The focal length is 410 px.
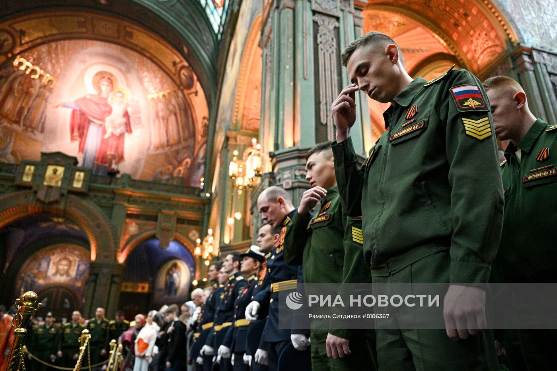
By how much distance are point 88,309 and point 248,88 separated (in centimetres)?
1030

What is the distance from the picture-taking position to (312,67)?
21.4 ft

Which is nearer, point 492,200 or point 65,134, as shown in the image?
point 492,200

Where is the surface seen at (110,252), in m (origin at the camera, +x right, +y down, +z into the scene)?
(-6.77, 2.70, 16.31)

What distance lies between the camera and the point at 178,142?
2109cm

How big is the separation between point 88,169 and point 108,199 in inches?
59.1

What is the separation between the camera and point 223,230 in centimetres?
1273

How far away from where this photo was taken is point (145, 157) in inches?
814

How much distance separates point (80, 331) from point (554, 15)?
539 inches

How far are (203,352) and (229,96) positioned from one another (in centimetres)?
1035

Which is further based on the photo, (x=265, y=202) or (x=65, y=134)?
(x=65, y=134)

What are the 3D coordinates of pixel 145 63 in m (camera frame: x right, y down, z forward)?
(-6.93, -6.36, 21.16)

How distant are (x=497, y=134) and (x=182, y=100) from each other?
20554 mm

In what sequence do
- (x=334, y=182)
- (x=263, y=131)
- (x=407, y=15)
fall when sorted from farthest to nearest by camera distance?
(x=407, y=15) → (x=263, y=131) → (x=334, y=182)

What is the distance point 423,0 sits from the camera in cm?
888

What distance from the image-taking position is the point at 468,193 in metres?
1.06

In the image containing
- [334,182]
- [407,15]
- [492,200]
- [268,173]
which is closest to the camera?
[492,200]

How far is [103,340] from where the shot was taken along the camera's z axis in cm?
1102

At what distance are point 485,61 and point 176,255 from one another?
1692 cm

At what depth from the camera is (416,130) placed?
1314 mm

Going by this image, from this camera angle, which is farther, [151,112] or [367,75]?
[151,112]

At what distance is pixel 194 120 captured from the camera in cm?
2095

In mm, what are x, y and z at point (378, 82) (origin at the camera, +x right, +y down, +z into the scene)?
(380, -390, 1538)
